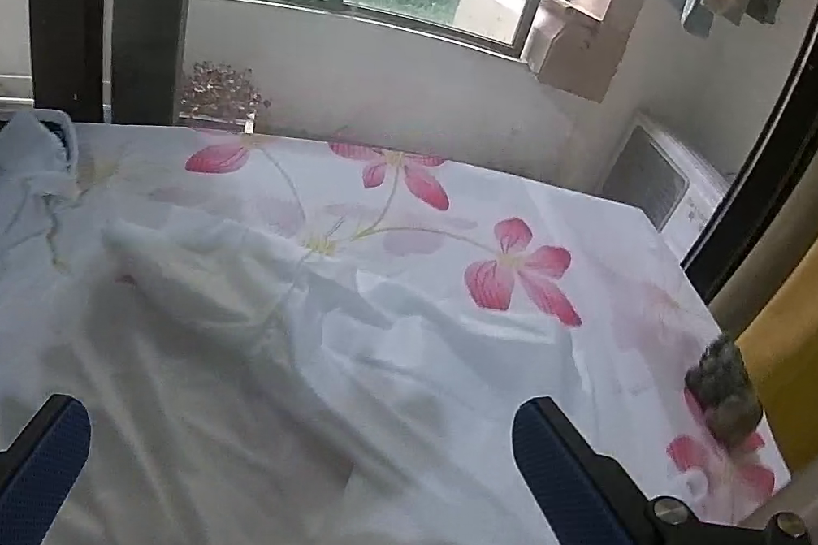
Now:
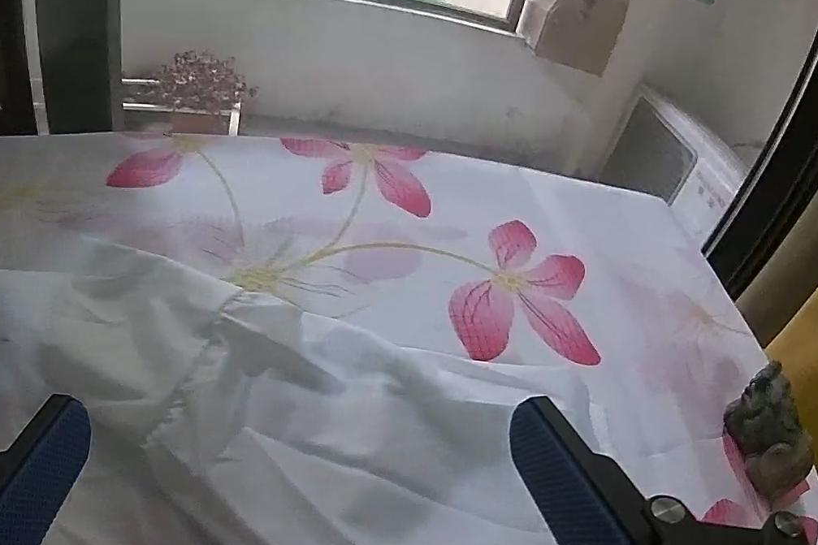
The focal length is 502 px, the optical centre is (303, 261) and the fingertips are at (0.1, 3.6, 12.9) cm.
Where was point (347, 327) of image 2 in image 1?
[391, 282]
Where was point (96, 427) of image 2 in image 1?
[207, 343]
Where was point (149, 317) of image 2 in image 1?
[240, 267]
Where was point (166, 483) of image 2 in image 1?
[266, 383]
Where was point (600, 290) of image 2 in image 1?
[584, 273]
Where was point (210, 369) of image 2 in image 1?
[297, 301]
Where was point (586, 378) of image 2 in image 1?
[571, 331]
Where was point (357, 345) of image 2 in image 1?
[400, 294]
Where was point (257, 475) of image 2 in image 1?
[334, 378]
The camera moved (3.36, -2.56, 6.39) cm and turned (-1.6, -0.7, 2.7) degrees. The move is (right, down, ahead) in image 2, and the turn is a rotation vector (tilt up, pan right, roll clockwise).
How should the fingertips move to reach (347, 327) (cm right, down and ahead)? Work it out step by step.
In image 1: (391, 282)
Lens distortion: small
Corrected for the turn = (391, 282) rotated by (1.6, 0.7, -2.7) degrees = (398, 264)
Shift in y = 264 - 327 = -63 px
Pixels from centre = 264 - 261 = 3 px
Depth = (focal length * move down - pixels from centre * move ahead) / shift = (502 * (-2.56) - 3 * 6.39) / (-63) = (-1285.12 - 19.17) / (-63) = -1304.29 / (-63) = 20.7 cm
Right of the camera = (x - centre x) * depth / focal length = (347 - 303) * 20.7 / 502 = 1.8 cm
Down from the camera = (y - centre y) * depth / focal length = (327 - 261) * 20.7 / 502 = 2.7 cm
Offset = (right, down, depth) - fingertips = (1.8, 2.7, 20.7) - (0.1, 3.6, 12.9) = (1.7, -0.9, 7.8) cm
Between the fingers? no
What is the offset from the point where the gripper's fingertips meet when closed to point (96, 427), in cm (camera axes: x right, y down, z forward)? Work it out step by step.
In image 1: (207, 343)
Lens distortion: too large to triangulate
Depth by eye ~ 16.1 cm
Right of the camera ~ -7.4 cm
Down from the camera ~ 5.9 cm
Offset = (right, down, depth) - fingertips = (-7.4, 5.9, 16.1) - (0.1, 3.6, 12.9) = (-7.5, 2.3, 3.2) cm
Between the fingers? no
